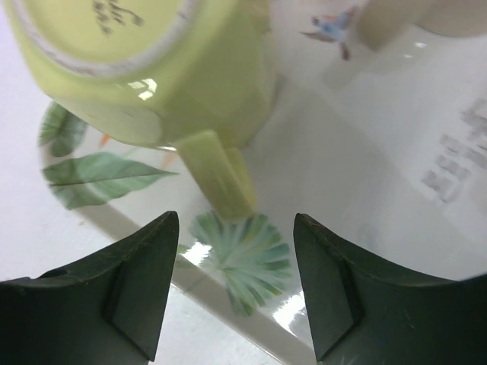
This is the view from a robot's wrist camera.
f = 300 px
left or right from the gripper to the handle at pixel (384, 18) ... Right
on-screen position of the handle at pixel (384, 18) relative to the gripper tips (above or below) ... Above
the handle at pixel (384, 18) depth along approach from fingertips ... 42 mm
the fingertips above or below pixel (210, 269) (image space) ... Above
